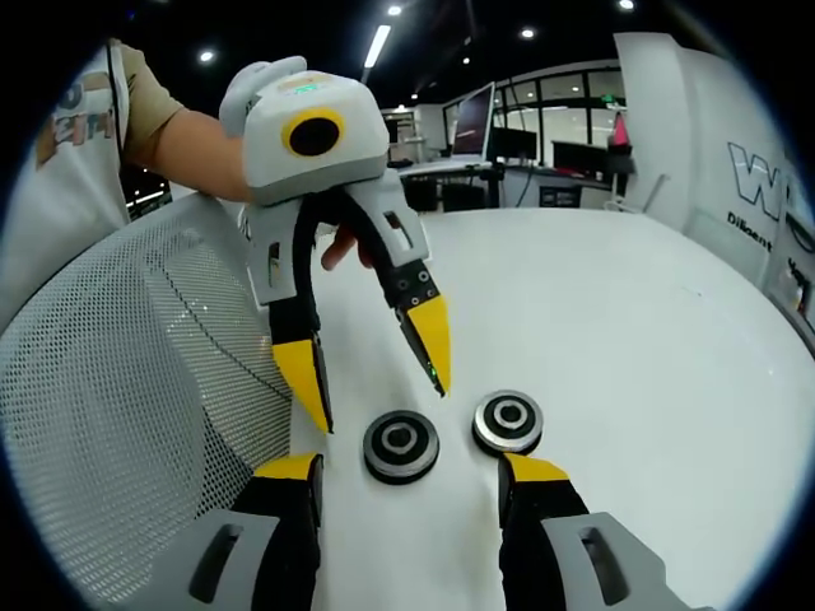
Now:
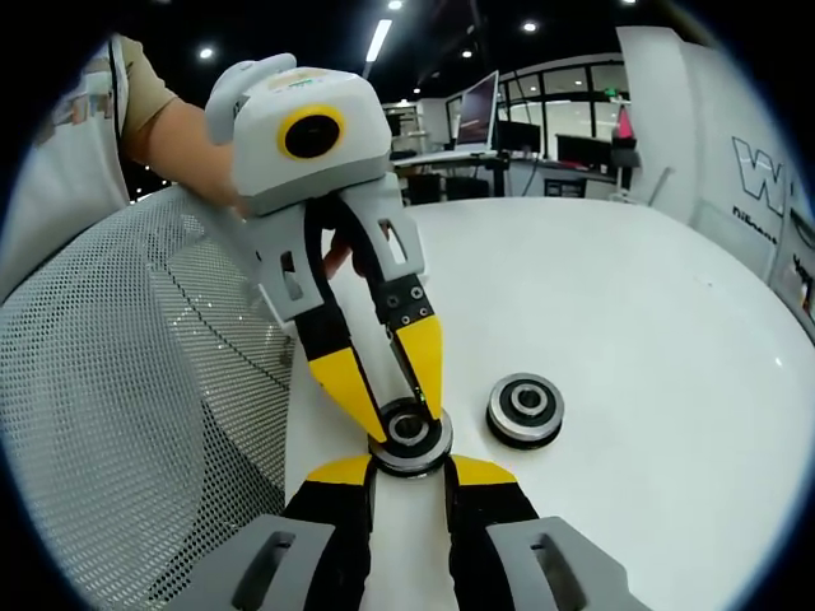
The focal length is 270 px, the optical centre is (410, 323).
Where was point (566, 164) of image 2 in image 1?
[561, 172]
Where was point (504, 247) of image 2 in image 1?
[496, 262]
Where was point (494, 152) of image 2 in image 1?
[489, 163]
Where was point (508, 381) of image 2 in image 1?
[492, 397]
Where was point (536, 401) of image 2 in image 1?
[517, 416]
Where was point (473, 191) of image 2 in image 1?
[468, 200]
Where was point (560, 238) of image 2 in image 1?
[552, 252]
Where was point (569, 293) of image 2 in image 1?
[557, 309]
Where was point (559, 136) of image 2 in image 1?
[555, 143]
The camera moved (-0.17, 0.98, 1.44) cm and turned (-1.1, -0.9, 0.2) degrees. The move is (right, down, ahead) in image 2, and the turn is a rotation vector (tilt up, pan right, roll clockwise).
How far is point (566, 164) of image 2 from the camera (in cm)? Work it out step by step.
Same point in image 1: (561, 172)
Lens distortion: too large to triangulate
Depth by eye ≈ 164.7 cm
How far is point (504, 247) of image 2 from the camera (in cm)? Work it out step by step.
Same point in image 1: (496, 262)
Lens distortion: small
Corrected for the turn = (496, 262) rotated by (1.1, 0.9, -0.2) degrees = (501, 256)
Disparity in y = 256 - 247 = 9 px, too small to triangulate
Depth by eye ≈ 32.7 cm
